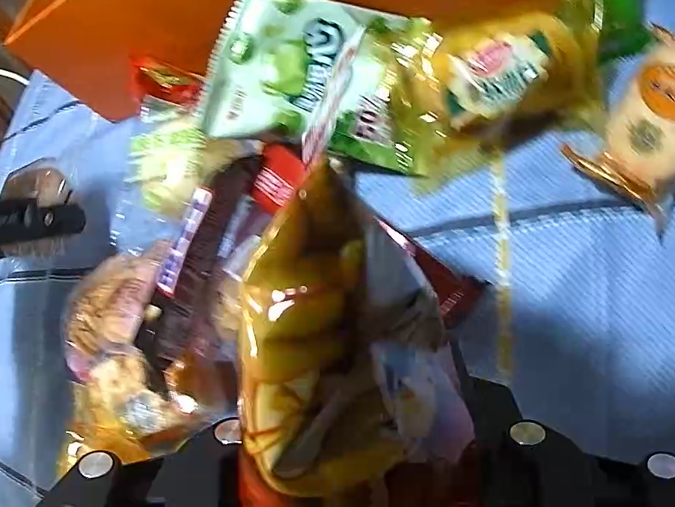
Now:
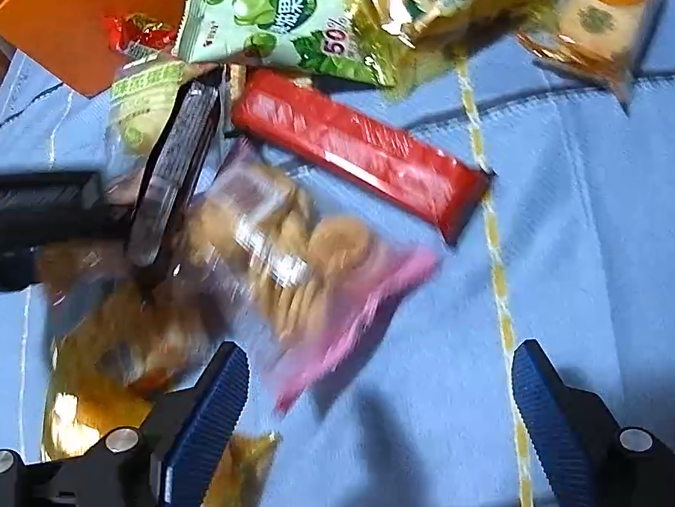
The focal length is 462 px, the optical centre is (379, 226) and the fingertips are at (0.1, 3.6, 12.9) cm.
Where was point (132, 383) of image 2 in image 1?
[149, 434]
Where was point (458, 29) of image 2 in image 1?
[498, 125]
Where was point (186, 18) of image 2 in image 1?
[210, 79]
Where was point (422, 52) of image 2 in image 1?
[458, 143]
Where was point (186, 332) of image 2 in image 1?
[207, 399]
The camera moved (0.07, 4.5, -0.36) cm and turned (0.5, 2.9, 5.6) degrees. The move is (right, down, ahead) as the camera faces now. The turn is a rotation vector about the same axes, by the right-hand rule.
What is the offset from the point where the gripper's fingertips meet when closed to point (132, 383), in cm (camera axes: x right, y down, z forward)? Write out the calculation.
In image 1: (149, 434)
Lens distortion: too large to triangulate
Estimated depth ≈ 18.1 cm
Right of the camera ≈ -11.4 cm
Down from the camera ≈ 7.2 cm
Offset = (right, down, depth) - fingertips = (-11.4, 7.2, 18.1) - (0.1, 3.6, 12.9) = (-11.5, 3.6, 5.2) cm
Would closing now pinch that exact spot? no
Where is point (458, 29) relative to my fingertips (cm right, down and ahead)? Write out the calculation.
In image 1: (498, 125)
Lens distortion: too large to triangulate
Estimated depth ≈ 19.3 cm
Right of the camera ≈ 3.6 cm
Down from the camera ≈ -8.9 cm
Offset = (right, down, depth) - fingertips = (3.6, -8.9, 19.3) - (0.1, 3.6, 12.9) = (3.5, -12.5, 6.4) cm
Would closing now pinch that exact spot? no
